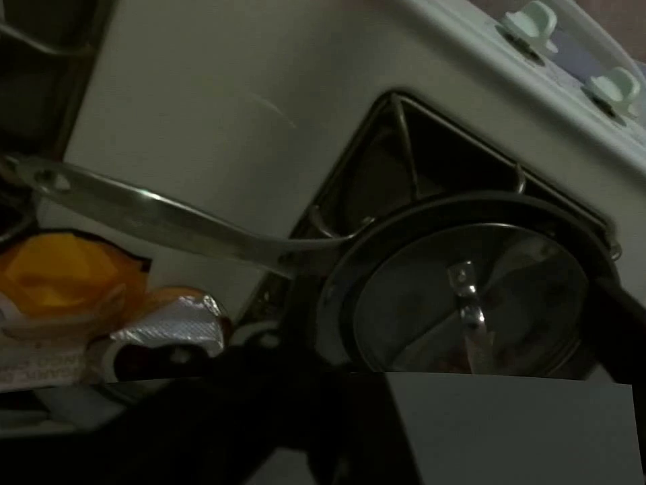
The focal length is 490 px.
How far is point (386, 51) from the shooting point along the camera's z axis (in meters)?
0.318

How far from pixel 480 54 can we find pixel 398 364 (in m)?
0.226

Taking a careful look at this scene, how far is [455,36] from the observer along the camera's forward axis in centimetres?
31.0

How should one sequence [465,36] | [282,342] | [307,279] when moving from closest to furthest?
[282,342] → [307,279] → [465,36]

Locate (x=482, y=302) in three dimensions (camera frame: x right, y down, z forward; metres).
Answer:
(0.113, 0.043, 0.345)

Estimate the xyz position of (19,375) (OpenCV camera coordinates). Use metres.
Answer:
(-0.223, 0.098, 0.380)

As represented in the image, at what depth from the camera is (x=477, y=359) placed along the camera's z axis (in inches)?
12.60

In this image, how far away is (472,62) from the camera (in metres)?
0.317

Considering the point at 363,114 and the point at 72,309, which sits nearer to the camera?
the point at 363,114

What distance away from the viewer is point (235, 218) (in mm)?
381

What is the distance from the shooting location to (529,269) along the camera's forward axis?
326 mm

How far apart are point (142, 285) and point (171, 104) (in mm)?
147

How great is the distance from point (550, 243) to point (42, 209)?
0.363 meters

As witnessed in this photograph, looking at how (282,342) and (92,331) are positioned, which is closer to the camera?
(282,342)

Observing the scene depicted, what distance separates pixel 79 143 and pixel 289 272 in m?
0.183

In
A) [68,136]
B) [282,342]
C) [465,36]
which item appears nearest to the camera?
[282,342]

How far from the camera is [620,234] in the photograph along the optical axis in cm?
37.0

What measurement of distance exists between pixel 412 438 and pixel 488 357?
26.8 centimetres

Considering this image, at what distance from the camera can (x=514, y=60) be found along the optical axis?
32.7 cm

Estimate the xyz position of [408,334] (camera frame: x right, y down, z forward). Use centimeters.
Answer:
(6.3, 6.8, 36.0)

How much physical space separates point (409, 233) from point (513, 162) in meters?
0.108

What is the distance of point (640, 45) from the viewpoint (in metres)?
1.079
